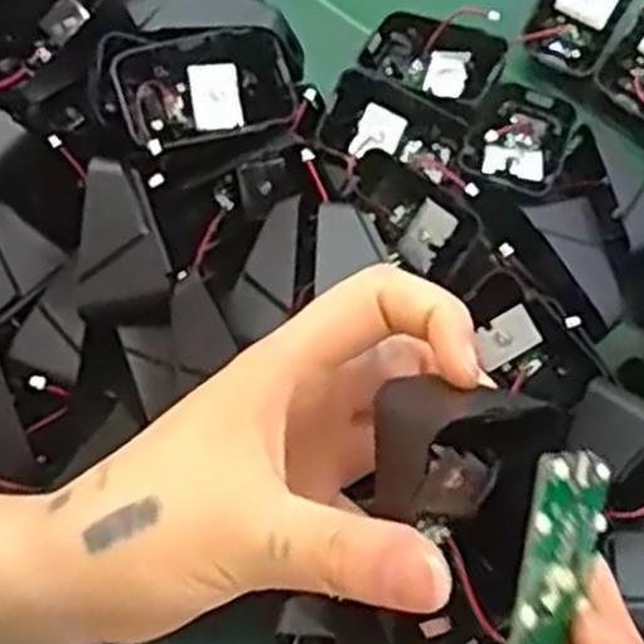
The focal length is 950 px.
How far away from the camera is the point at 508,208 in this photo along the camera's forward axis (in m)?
0.416

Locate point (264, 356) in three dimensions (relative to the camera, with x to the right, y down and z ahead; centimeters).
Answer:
(-1.6, 0.9, 27.4)

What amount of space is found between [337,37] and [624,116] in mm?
170

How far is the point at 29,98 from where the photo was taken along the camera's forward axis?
1.400 ft

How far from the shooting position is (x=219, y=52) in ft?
1.316

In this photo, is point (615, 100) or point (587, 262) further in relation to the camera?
point (615, 100)

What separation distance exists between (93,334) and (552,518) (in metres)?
0.233

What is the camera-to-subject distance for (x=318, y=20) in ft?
1.731

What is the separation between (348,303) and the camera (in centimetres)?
26.9

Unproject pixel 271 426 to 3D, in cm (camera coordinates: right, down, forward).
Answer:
(-1.3, 2.8, 26.6)

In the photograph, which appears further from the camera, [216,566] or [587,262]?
[587,262]

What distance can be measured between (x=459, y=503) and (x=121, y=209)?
0.202m

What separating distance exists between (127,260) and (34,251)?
0.056m

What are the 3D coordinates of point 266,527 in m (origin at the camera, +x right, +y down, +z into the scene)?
(-0.013, 0.051, 0.248)

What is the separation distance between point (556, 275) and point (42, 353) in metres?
0.231

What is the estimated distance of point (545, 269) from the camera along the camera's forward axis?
1.429 feet

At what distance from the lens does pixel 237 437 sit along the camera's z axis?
264 millimetres

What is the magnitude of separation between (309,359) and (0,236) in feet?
0.699

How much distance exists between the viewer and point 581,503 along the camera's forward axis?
0.247m

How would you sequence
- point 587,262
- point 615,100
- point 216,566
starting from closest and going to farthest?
point 216,566
point 587,262
point 615,100

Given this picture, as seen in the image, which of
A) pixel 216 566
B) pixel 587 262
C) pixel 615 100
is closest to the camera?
pixel 216 566

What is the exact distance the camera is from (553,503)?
238 mm
